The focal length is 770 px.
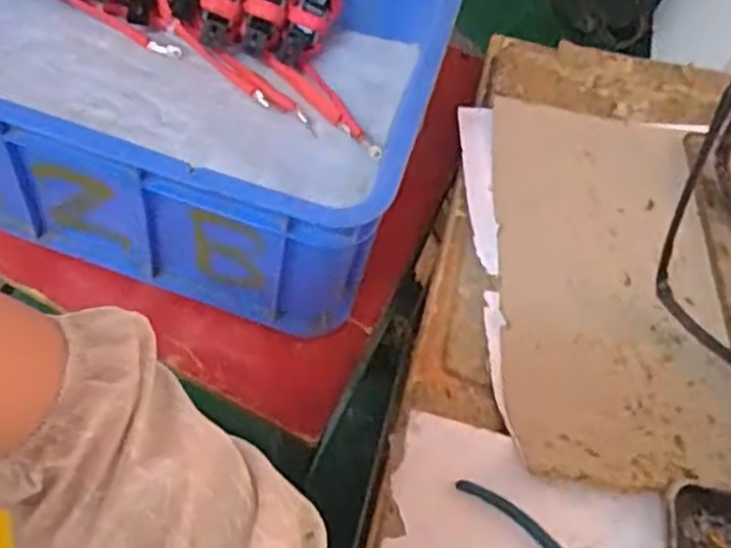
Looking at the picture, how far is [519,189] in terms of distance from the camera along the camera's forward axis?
773 millimetres

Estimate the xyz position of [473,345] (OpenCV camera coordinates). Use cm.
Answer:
(8.9, 5.9, 68.3)

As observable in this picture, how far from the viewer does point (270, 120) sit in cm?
82.4

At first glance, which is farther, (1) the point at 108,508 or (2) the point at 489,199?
(2) the point at 489,199

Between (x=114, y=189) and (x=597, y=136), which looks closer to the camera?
(x=114, y=189)

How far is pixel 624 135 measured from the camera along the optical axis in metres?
0.841

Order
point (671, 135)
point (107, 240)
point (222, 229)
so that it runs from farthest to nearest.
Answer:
point (671, 135) → point (107, 240) → point (222, 229)

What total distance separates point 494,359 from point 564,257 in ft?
0.418

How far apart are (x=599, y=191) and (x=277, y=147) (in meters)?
0.326

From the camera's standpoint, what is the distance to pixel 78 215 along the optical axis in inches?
25.84

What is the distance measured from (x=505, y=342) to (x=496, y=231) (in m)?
0.121

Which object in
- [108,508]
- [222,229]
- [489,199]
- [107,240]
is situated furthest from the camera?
[489,199]

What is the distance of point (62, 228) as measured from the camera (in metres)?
0.675

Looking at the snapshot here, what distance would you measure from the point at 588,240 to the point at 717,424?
0.185m

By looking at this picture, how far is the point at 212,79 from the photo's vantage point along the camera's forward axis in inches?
32.91

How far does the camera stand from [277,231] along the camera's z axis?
1.866 feet

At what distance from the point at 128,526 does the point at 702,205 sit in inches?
25.19

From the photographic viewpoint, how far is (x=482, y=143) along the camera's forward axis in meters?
0.787

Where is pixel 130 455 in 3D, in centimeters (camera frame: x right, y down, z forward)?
(-9.8, 7.5, 31.8)

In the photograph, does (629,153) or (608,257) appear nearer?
(608,257)

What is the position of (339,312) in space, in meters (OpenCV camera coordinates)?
(-0.025, 0.033, 0.695)

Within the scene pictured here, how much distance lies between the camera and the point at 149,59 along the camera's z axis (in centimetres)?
83.2

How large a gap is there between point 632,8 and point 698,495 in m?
1.752
